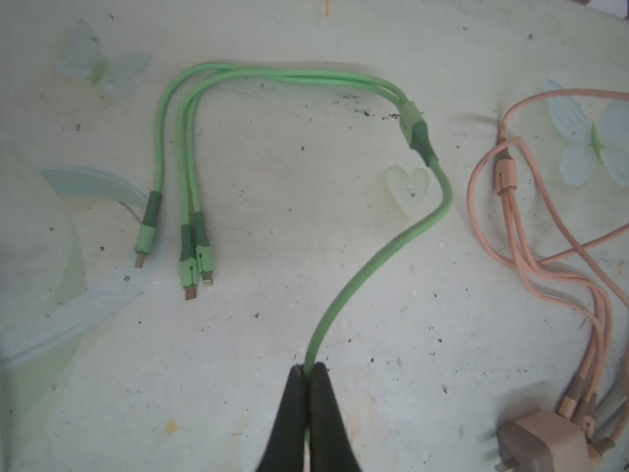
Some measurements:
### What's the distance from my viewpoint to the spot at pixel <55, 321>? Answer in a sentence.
The spot at pixel <55, 321> has a depth from the camera of 13.6 centimetres.

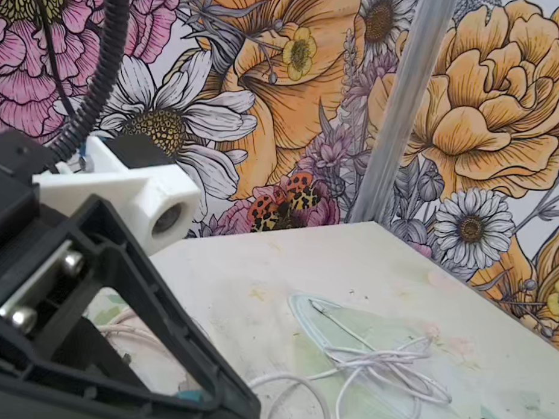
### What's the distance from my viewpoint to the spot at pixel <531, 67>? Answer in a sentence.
The spot at pixel <531, 67> has a depth from the camera of 64.9 centimetres.

